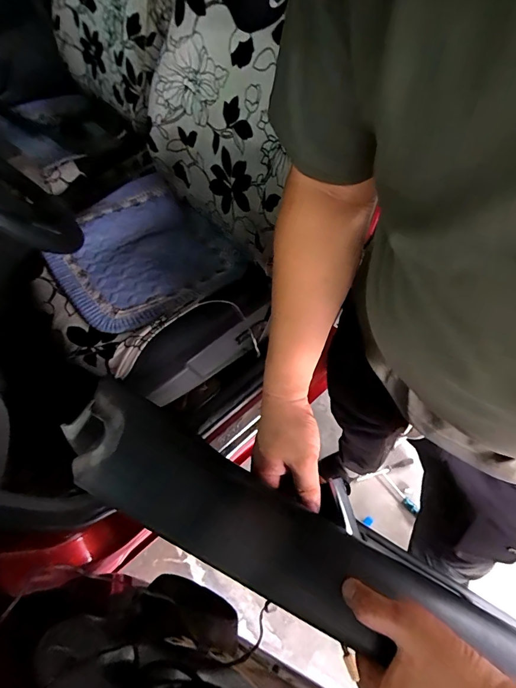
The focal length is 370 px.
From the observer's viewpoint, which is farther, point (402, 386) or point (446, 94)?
point (402, 386)

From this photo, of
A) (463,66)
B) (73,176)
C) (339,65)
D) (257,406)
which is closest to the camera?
(463,66)

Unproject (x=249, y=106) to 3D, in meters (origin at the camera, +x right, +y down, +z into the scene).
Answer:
(-0.018, -0.494, 0.768)

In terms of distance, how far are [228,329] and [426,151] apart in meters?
0.725

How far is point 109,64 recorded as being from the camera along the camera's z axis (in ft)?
3.855

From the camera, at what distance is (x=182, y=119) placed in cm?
90.8

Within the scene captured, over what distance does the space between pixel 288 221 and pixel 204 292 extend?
1.794 ft

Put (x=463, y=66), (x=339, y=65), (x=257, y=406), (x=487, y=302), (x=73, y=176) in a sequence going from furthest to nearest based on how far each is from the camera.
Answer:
(x=73, y=176)
(x=257, y=406)
(x=339, y=65)
(x=487, y=302)
(x=463, y=66)

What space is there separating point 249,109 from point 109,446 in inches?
28.67

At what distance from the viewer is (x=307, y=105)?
0.303 m

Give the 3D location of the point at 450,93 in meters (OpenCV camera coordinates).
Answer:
(0.090, -0.117, 0.173)

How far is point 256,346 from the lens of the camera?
1000 mm

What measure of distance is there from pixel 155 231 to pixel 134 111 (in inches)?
15.95

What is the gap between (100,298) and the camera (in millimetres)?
880

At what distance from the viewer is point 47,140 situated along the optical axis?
51.83 inches

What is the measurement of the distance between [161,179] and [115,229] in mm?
191

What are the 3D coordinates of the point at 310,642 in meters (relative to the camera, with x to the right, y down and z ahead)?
(0.141, 0.805, 0.997)

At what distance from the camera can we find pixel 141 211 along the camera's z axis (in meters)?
1.037

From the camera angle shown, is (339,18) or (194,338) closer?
(339,18)

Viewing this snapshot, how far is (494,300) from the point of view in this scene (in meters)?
0.217

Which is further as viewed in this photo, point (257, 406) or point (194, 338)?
point (257, 406)

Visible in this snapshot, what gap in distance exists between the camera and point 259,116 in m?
0.759

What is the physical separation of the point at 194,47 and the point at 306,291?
0.745 m
